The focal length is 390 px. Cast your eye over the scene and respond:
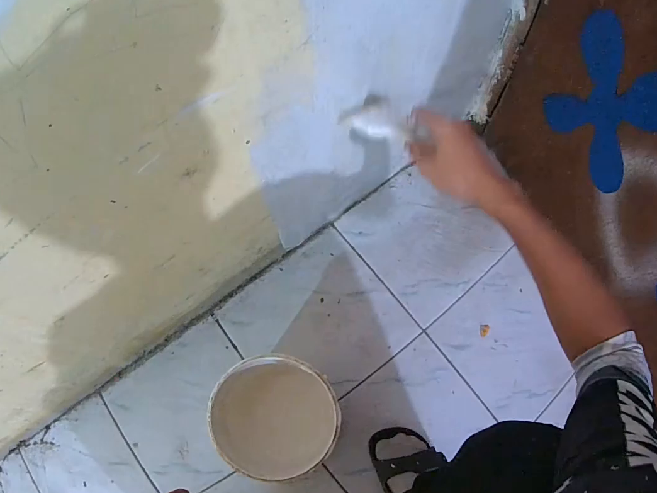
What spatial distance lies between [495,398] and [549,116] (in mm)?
548

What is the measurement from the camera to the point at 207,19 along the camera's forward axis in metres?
0.264

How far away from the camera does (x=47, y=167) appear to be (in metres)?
0.258

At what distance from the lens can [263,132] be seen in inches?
16.98

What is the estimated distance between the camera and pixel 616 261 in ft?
1.890

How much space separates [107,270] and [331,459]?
1.637 ft

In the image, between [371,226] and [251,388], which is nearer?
[251,388]

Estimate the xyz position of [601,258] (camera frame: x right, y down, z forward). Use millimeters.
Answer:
(527, 22, 609)

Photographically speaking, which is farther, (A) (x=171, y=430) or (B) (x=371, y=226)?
(B) (x=371, y=226)

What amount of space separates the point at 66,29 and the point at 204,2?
0.363ft

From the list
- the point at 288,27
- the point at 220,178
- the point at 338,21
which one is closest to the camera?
the point at 288,27

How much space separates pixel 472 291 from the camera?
744 mm

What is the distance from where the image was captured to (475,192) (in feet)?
1.278

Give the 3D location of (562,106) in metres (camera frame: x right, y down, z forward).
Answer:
(0.437, -0.256, 0.585)

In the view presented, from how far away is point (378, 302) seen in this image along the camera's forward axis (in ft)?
2.409

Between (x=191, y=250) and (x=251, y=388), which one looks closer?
(x=191, y=250)

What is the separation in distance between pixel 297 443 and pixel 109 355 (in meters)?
0.361

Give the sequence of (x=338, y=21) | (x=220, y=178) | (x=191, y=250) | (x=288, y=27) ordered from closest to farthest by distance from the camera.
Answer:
(x=288, y=27)
(x=338, y=21)
(x=220, y=178)
(x=191, y=250)

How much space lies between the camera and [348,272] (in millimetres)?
754

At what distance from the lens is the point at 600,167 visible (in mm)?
547

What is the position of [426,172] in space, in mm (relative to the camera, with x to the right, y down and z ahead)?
(115, -85, 437)

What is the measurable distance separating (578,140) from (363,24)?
46.0cm

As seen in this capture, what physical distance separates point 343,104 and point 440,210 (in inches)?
16.48
